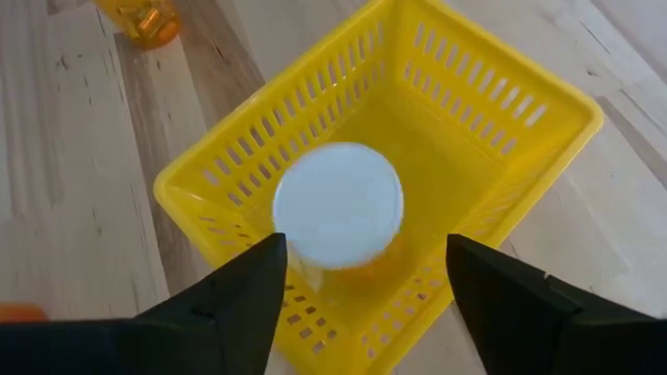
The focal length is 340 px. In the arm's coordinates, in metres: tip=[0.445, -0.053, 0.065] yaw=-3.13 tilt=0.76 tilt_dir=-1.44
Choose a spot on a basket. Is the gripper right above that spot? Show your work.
Basket: pixel (411, 86)
Spot straight below the gripper: (372, 246)
Error right in the picture: about 0.025 m
Error up in the picture: about 0.108 m
Picture right, in the arm's axes = (cos(yaw), sin(yaw)) = (cos(-3.13), sin(-3.13)) = (-1.000, -0.012)
Picture up, in the arm's axes = (-sin(yaw), cos(yaw)) = (0.012, -1.000)
Move = error right * picture right + error up * picture up = 0.025 * (-1.000, -0.012) + 0.108 * (0.012, -1.000) = (-0.024, -0.108) m
New position = tip + move = (0.445, -0.053) + (-0.024, -0.108) = (0.421, -0.161) m
Length of the move = sqrt((-0.024)^2 + (-0.108)^2) = 0.111 m
Lined up (within 0.02 m)? 0.111 >= 0.02, so no
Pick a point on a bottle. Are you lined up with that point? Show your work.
Bottle: pixel (147, 19)
Spot straight below the gripper: (372, 246)
Error right in the picture: about -0.138 m
Error up in the picture: about 0.157 m
Picture right, in the arm's axes = (cos(yaw), sin(yaw)) = (cos(-3.13), sin(-3.13)) = (-1.000, -0.012)
Picture up, in the arm's axes = (-sin(yaw), cos(yaw)) = (0.012, -1.000)
Move = error right * picture right + error up * picture up = -0.138 * (-1.000, -0.012) + 0.157 * (0.012, -1.000) = (0.140, -0.155) m
New position = tip + move = (0.445, -0.053) + (0.140, -0.155) = (0.585, -0.208) m
Length of the move = sqrt(0.140^2 + (-0.155)^2) = 0.209 m
Lined up (within 0.02 m)? 0.209 >= 0.02, so no
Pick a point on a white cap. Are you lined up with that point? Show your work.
White cap: pixel (339, 192)
Spot straight below the gripper: (372, 246)
Error right in the picture: about -0.011 m
Error up in the picture: about 0.019 m
Picture right, in the arm's axes = (cos(yaw), sin(yaw)) = (cos(-3.13), sin(-3.13)) = (-1.000, -0.012)
Picture up, in the arm's axes = (-sin(yaw), cos(yaw)) = (0.012, -1.000)
Move = error right * picture right + error up * picture up = -0.011 * (-1.000, -0.012) + 0.019 * (0.012, -1.000) = (0.011, -0.019) m
New position = tip + move = (0.445, -0.053) + (0.011, -0.019) = (0.456, -0.072) m
Length of the move = sqrt(0.011^2 + (-0.019)^2) = 0.022 m
Lined up (within 0.02 m)? 0.022 >= 0.02, so no
